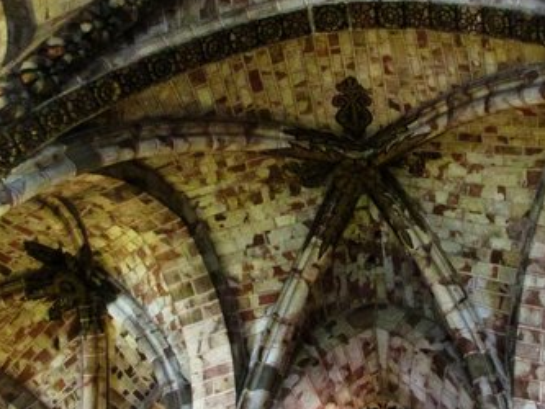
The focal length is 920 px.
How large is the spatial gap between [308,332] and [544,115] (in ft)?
9.47

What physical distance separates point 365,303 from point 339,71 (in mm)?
2268

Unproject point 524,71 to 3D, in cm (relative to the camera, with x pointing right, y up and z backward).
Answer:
(191, 101, -685)

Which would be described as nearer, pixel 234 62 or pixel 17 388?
pixel 234 62

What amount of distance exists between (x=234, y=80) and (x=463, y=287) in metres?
2.62

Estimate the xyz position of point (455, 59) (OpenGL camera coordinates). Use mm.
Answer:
(1460, 1155, -7253)

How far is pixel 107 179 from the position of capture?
7.97 metres

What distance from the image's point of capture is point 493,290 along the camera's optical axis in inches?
307

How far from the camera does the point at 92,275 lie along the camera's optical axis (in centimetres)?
899

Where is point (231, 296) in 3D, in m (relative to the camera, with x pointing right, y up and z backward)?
(-0.36, -0.83, -8.30)

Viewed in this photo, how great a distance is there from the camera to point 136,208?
27.1ft

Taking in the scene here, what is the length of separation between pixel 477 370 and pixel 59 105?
383 cm

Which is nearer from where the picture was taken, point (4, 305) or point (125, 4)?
point (125, 4)

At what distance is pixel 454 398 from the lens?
792 centimetres

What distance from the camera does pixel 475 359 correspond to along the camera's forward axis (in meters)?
7.46

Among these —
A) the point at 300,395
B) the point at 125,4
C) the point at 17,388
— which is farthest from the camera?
the point at 17,388

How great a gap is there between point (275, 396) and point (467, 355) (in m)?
1.66

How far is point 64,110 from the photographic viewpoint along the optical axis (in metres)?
6.49

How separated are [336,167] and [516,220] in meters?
1.63

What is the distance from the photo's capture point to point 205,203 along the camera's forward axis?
8356mm

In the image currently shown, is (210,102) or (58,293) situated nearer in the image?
(210,102)

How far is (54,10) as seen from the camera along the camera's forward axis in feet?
23.2

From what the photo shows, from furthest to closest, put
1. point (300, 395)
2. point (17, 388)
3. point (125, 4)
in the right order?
point (17, 388)
point (300, 395)
point (125, 4)
